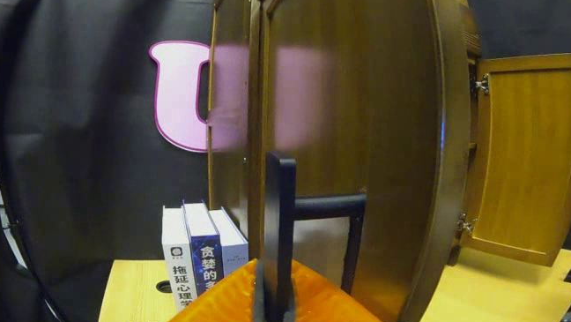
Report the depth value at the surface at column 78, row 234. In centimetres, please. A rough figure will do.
42
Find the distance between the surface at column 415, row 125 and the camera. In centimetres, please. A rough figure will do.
10
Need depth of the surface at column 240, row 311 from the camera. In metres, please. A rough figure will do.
0.09
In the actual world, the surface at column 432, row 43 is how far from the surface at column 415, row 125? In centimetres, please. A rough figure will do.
3
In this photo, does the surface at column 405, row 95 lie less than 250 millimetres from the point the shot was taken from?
yes
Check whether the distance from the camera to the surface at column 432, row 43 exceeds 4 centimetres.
yes
